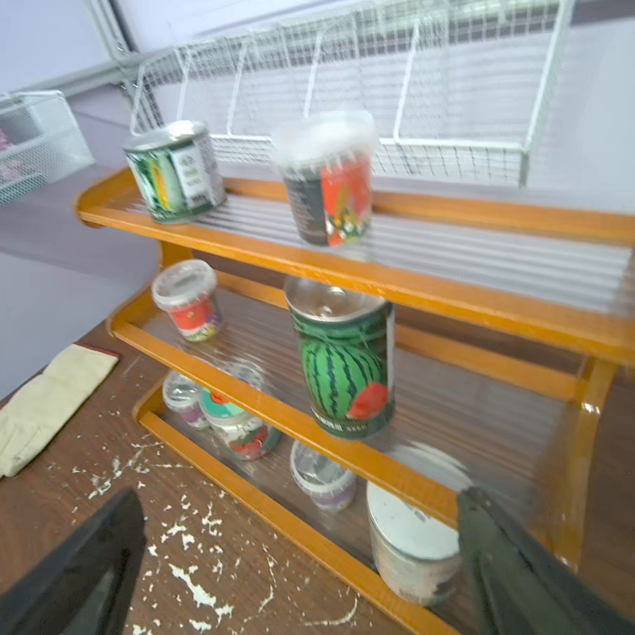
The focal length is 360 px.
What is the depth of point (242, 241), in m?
0.272
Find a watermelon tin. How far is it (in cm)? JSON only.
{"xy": [344, 323], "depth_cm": 21.6}
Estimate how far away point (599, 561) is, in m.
0.322
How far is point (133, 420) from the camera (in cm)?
51.5
